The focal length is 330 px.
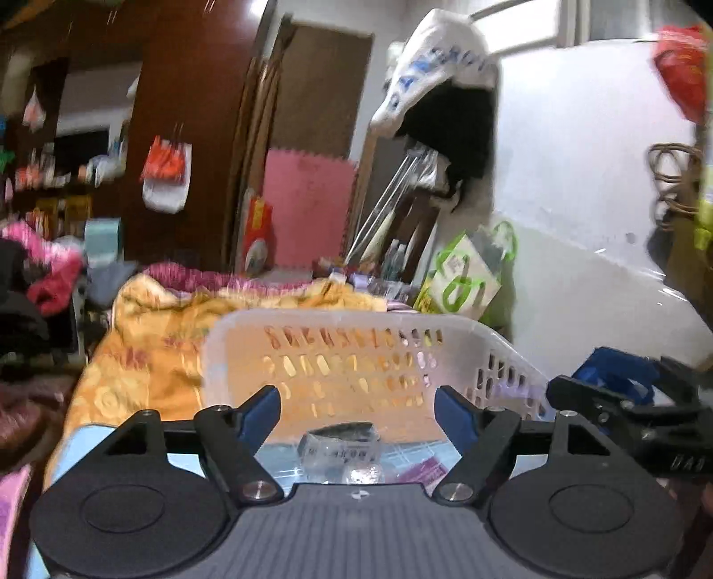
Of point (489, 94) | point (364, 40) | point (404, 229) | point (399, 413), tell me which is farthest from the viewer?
point (364, 40)

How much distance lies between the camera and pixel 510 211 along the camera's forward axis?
1047mm

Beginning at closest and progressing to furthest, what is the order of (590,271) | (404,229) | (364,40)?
(590,271) < (404,229) < (364,40)

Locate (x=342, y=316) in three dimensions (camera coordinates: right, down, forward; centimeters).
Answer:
(-1.3, 0.1, 30.4)

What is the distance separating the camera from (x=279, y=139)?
2.386 metres

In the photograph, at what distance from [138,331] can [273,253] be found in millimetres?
1979

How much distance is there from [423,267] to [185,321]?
42.67 inches

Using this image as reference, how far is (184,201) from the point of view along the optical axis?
1.918 metres

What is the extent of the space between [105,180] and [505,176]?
2.469 metres

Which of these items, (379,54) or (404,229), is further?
(379,54)

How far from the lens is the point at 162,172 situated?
1761mm

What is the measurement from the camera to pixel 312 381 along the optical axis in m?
0.311

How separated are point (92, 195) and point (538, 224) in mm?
2689

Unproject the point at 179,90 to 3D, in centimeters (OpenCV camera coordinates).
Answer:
(-116.9, -149.0, 158.7)

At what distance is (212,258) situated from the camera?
2.203 meters

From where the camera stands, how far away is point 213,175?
6.394 ft

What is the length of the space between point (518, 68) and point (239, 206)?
2.042 meters

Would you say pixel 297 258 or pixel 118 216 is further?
pixel 297 258

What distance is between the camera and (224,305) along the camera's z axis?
39.22 inches

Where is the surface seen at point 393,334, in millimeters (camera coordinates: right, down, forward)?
(37, 19, 332)

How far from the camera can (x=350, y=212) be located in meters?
2.780

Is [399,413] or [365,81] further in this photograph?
[365,81]

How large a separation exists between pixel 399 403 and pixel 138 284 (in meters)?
1.059
